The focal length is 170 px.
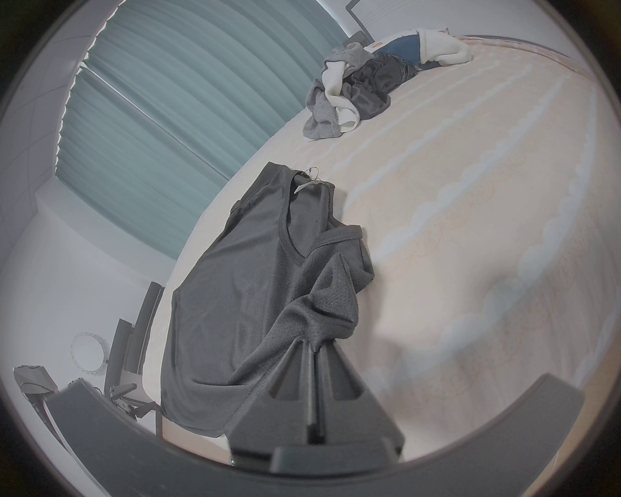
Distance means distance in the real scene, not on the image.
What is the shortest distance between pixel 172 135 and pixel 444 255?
1.977 m

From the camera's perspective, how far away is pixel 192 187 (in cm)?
148.4

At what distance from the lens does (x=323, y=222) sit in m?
0.157

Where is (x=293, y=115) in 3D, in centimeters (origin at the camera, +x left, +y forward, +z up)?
(14.2, 122.8, 115.8)

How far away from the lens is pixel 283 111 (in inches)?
46.79

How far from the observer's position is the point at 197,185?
58.16 inches

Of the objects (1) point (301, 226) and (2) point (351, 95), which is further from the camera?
(2) point (351, 95)

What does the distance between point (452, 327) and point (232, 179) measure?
1348mm

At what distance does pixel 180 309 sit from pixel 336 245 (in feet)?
1.608

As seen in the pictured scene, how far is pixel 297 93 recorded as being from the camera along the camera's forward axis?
1101 mm

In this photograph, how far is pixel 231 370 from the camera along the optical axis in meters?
0.148

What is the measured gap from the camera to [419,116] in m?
0.165

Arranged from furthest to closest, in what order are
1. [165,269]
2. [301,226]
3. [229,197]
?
[165,269] → [229,197] → [301,226]

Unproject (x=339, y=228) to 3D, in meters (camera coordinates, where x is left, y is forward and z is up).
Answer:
(-0.023, 0.129, 0.015)

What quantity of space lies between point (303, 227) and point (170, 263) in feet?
9.015

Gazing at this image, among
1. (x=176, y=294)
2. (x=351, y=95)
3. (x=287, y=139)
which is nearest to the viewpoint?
(x=351, y=95)

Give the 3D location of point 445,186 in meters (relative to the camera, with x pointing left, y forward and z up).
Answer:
(-0.108, 0.106, 0.049)

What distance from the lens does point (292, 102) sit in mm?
1147

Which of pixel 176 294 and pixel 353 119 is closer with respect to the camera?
pixel 353 119

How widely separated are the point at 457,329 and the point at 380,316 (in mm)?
46

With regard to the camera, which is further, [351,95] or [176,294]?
[176,294]

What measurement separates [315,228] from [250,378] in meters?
0.159

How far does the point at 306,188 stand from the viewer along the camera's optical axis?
22.0 cm
